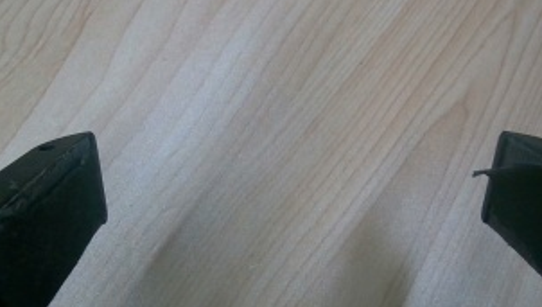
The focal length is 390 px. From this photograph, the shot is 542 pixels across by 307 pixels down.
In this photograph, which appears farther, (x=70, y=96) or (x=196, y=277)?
(x=70, y=96)

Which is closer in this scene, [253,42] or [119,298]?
[119,298]

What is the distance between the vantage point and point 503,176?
82 mm

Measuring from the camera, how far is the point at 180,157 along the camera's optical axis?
0.421 ft

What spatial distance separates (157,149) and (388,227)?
79mm

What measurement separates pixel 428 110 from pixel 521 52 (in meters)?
0.050

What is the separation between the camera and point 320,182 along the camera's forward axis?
5.03 inches

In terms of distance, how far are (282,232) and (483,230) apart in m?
0.064

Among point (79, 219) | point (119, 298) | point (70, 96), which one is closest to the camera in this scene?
point (79, 219)

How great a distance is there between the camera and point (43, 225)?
0.216 ft

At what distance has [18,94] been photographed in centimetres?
13.4

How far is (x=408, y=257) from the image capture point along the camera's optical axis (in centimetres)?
12.0

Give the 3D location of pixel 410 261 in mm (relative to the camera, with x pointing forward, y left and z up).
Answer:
(119, -42, -33)

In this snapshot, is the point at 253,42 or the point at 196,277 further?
the point at 253,42

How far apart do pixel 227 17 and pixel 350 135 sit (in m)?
0.068

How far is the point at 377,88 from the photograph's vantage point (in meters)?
0.143

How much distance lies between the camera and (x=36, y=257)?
64 mm

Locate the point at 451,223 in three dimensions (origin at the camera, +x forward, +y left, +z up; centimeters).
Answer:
(12.5, -5.7, -2.2)

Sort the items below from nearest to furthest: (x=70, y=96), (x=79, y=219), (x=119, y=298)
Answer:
(x=79, y=219) → (x=119, y=298) → (x=70, y=96)

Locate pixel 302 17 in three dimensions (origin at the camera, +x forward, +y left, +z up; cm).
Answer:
(15.5, -1.2, 5.4)

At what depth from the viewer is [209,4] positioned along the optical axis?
0.155m

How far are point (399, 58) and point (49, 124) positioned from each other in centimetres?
12.8

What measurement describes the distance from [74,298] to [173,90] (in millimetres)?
73
